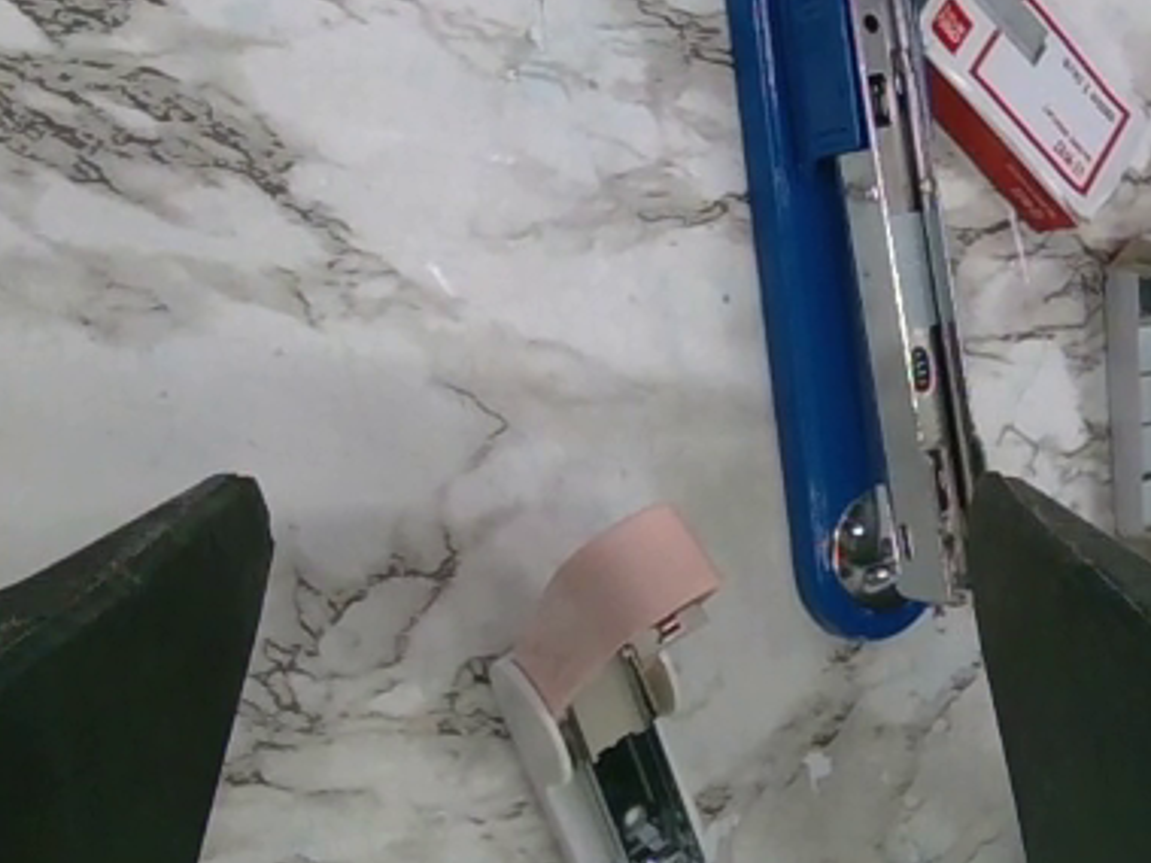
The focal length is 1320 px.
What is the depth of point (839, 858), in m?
0.295
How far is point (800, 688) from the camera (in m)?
0.289
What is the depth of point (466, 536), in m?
0.251
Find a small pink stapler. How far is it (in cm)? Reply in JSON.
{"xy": [581, 761], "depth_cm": 24.6}
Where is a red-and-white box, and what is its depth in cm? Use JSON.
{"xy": [1037, 101], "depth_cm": 30.1}
